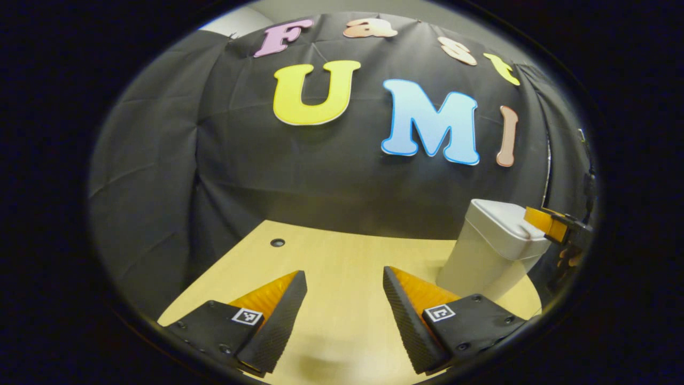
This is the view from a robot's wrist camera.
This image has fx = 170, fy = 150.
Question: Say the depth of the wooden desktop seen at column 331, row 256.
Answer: 581 millimeters.

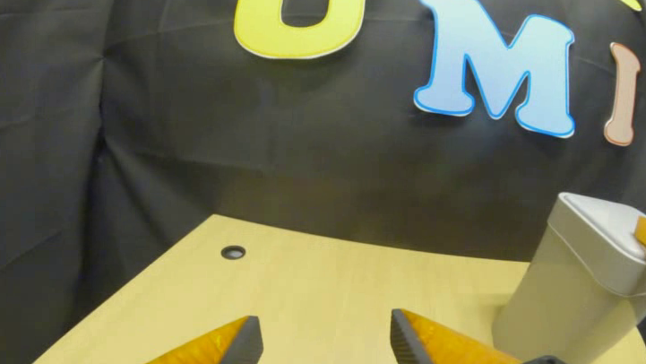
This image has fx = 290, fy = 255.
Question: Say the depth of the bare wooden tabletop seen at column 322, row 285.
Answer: 569 millimeters.

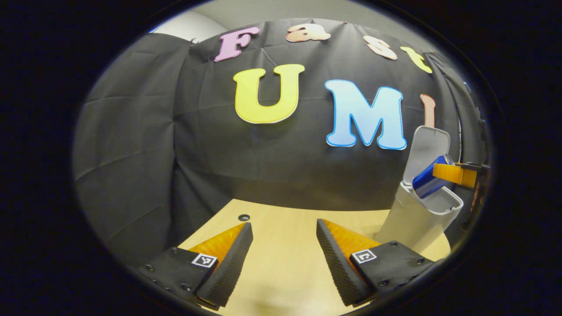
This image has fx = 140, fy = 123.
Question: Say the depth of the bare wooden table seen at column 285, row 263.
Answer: 368 millimeters.

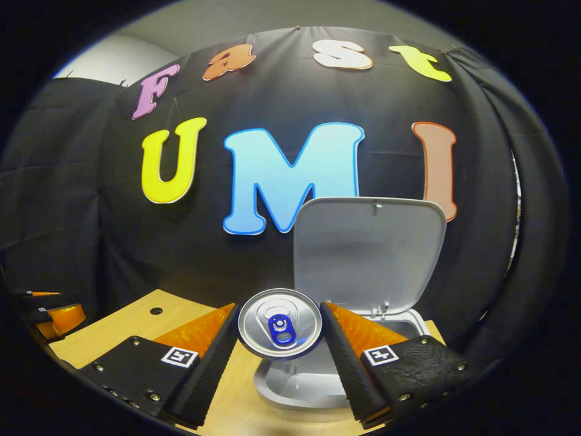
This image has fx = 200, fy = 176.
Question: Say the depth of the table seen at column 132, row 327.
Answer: 372 millimeters.

